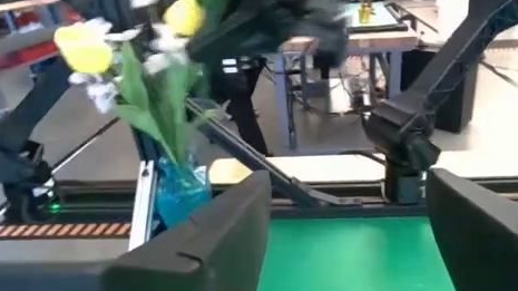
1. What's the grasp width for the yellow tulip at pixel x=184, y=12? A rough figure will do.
1 inch
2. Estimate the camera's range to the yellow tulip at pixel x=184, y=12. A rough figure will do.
11 inches
